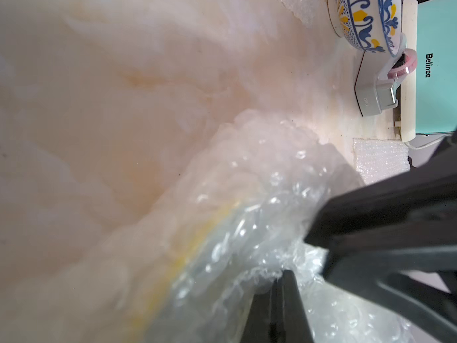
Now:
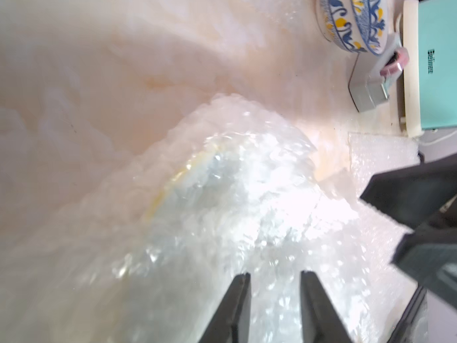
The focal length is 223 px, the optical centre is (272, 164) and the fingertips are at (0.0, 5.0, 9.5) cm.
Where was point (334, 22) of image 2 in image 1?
[352, 14]
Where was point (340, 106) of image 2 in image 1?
[347, 110]
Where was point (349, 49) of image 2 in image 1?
[364, 47]
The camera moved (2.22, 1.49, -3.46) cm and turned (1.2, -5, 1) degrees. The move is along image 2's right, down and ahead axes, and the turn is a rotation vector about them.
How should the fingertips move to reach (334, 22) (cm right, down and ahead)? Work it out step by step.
In image 1: (352, 14)
Lens distortion: small
Corrected for the turn = (352, 14) rotated by (-1.2, 5, -1) degrees = (371, 14)
Shift in x = 371 - 334 = 37 px
Pixels from centre = 371 - 272 = 99 px
Depth = (focal length * move right - pixels from centre * move ahead) / shift = (223 * 2.22 - 99 * (-3.46)) / 37 = (495.06 - (-342.54)) / 37 = 837.6 / 37 = 22.6 cm
Right of the camera ~ 6.3 cm
Down from the camera ~ -13.5 cm
From the fingertips = (right, down, depth) - fingertips = (6.3, -13.5, 22.6) - (0.0, 5.0, 9.5) = (6.3, -18.5, 13.1) cm
If I closed now, would that point be between the fingertips? no
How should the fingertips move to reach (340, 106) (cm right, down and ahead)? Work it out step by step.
In image 1: (347, 110)
Lens distortion: small
Corrected for the turn = (347, 110) rotated by (-1.2, 5, -1) degrees = (368, 112)
Shift in x = 368 - 340 = 28 px
Pixels from centre = 368 - 272 = 96 px
Depth = (focal length * move right - pixels from centre * move ahead) / shift = (223 * 2.22 - 96 * (-3.46)) / 28 = (495.06 - (-332.16)) / 28 = 827.22 / 28 = 29.5 cm
Right of the camera ~ 9.1 cm
Down from the camera ~ -7.1 cm
From the fingertips = (right, down, depth) - fingertips = (9.1, -7.1, 29.5) - (0.0, 5.0, 9.5) = (9.1, -12.1, 20.0) cm
If I closed now, would that point be between the fingertips? no
